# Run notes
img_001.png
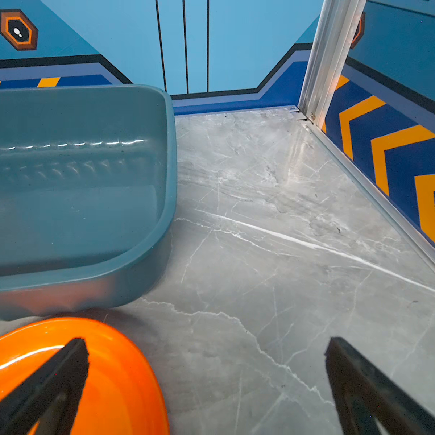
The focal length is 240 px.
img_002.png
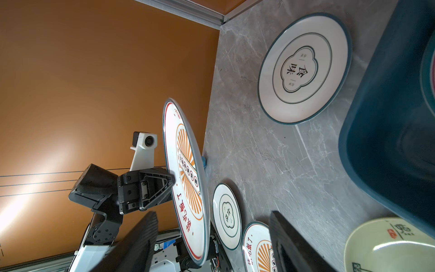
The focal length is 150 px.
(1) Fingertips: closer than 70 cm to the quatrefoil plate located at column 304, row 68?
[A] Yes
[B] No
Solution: A
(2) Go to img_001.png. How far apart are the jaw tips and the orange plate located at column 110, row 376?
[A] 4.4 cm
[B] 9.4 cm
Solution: B
